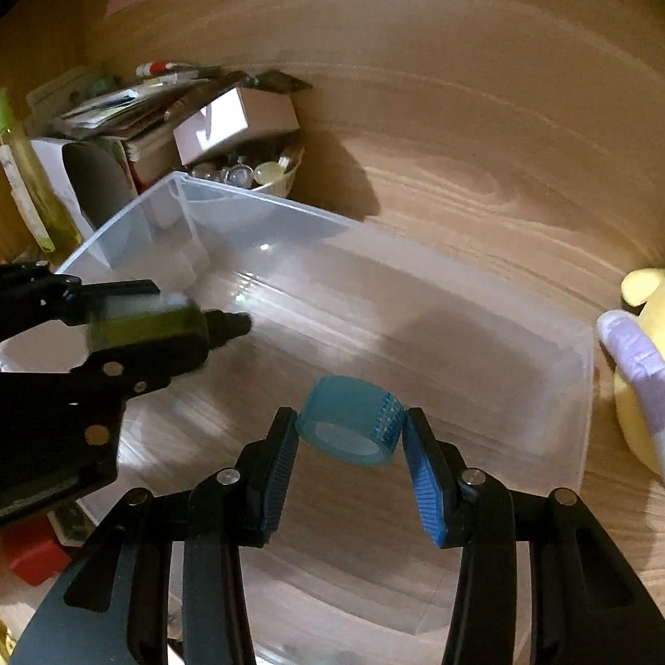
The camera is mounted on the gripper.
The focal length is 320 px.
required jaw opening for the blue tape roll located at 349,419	3.6 cm
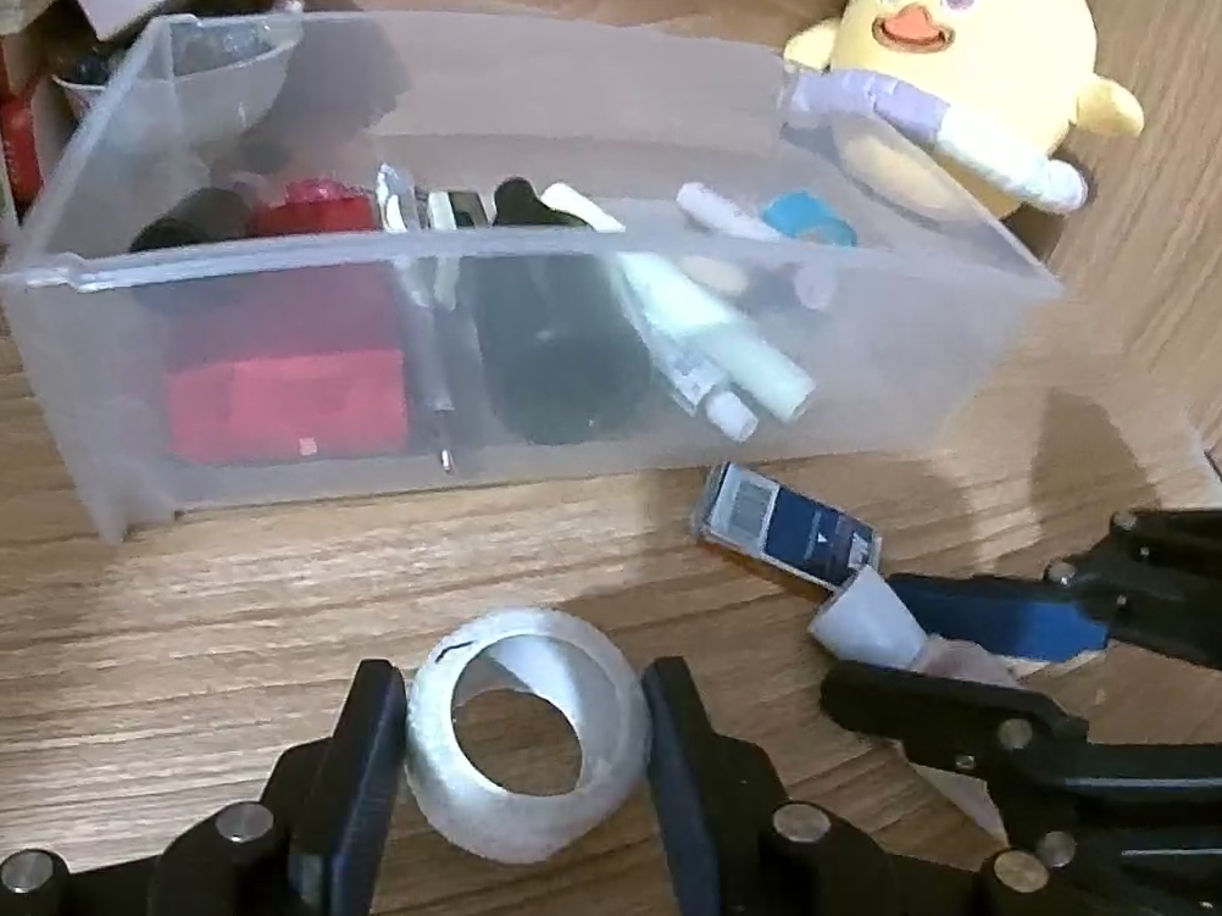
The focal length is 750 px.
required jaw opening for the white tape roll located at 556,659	3.8 cm
